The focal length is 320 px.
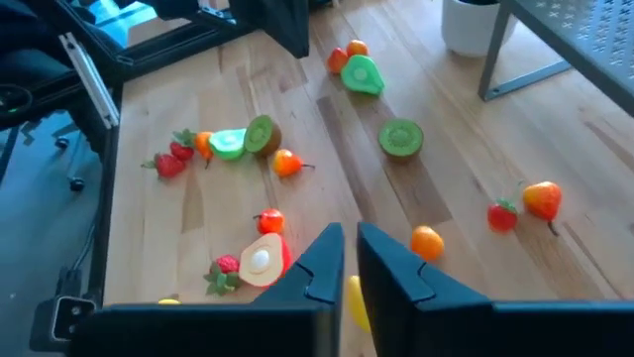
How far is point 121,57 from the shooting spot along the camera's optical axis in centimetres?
57.8

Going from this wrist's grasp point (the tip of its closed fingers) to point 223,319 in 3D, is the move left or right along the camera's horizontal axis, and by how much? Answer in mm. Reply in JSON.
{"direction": "left", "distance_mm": 21}

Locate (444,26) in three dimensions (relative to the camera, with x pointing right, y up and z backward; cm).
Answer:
(16.0, 20.2, -42.2)

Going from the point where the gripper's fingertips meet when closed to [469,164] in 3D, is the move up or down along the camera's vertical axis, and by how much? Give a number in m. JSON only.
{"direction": "up", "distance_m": 0.035}

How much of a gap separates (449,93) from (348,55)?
5.88 inches

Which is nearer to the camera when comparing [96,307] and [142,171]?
[96,307]

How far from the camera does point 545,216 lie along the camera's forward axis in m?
0.30

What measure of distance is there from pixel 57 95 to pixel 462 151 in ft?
2.31

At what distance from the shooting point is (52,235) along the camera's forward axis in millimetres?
1561

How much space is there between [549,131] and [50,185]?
225.0 centimetres

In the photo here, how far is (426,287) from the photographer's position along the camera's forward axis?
6.3 cm

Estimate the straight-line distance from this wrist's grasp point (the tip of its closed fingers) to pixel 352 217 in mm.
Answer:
249

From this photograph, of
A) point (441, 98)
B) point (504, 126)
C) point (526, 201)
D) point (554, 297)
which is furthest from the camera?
point (441, 98)

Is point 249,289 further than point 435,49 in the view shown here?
No

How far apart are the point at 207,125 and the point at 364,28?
29.1 cm

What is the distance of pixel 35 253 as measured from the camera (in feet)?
5.02

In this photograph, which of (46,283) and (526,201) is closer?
(526,201)

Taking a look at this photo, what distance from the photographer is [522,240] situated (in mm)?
306

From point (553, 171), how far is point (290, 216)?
0.939 feet

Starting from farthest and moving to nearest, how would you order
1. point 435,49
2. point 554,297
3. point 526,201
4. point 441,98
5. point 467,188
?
point 435,49 → point 441,98 → point 467,188 → point 526,201 → point 554,297

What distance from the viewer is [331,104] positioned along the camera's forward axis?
17.60 inches

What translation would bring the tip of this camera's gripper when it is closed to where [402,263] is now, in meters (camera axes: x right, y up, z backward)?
(0.008, -0.001, 0.036)

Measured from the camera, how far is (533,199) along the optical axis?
30.3 centimetres

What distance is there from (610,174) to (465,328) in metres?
0.39

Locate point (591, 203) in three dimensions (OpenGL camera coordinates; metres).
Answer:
(0.261, -0.024, -0.308)

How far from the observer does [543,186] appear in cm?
29.9

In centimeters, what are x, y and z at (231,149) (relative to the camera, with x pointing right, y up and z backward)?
(-11.9, 3.8, -41.2)
